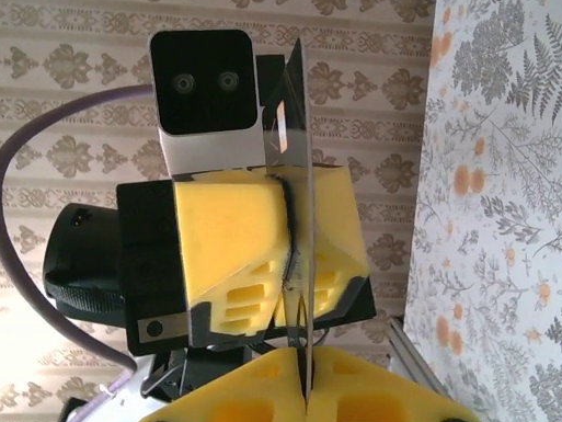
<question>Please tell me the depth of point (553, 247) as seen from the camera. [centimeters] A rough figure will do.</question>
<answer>35 cm</answer>
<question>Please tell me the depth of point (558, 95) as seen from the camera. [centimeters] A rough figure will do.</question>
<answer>35 cm</answer>
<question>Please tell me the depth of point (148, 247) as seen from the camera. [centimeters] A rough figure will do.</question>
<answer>17 cm</answer>
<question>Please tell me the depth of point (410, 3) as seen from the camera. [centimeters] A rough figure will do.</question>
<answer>68 cm</answer>
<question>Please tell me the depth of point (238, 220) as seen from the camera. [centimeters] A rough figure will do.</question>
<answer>10 cm</answer>
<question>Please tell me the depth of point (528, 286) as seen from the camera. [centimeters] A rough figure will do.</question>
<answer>38 cm</answer>
